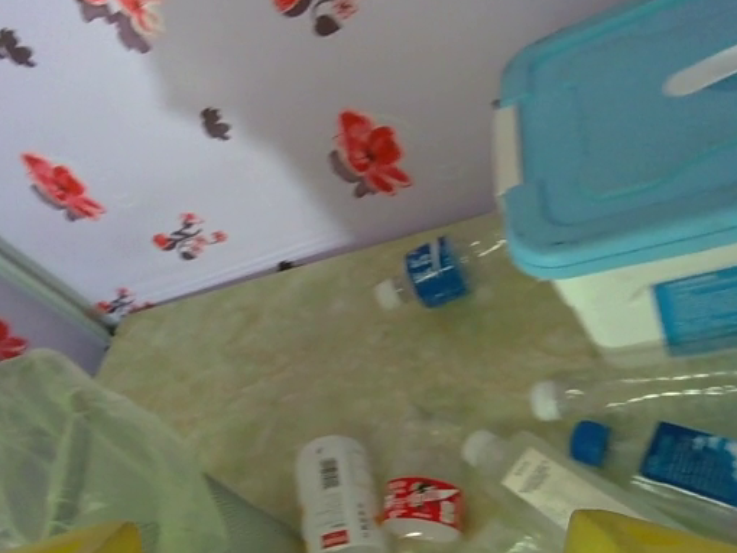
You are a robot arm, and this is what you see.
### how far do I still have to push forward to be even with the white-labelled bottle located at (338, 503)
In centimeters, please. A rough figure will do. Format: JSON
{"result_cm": 28}

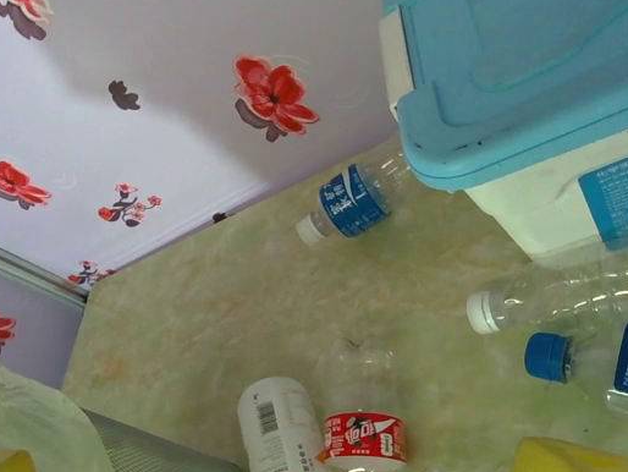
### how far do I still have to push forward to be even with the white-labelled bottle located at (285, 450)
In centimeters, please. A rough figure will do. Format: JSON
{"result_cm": 22}

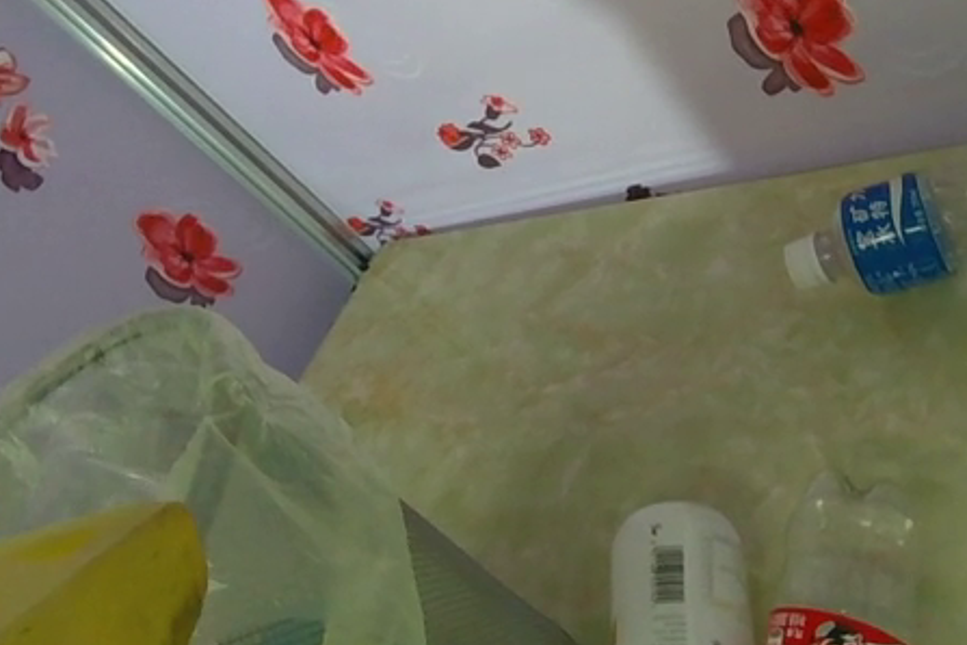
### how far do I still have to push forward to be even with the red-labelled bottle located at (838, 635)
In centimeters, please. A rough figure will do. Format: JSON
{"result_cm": 16}

